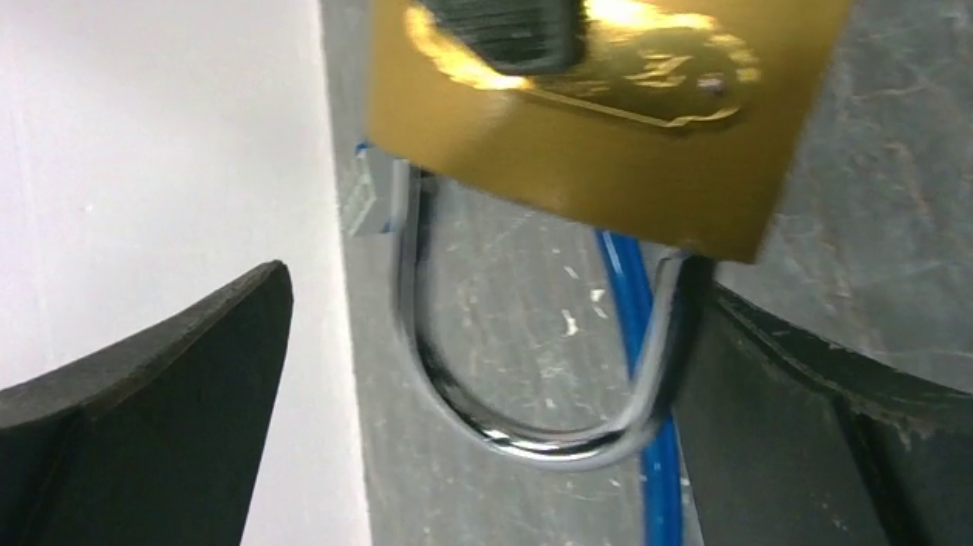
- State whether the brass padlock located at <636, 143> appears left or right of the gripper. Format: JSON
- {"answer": "right"}
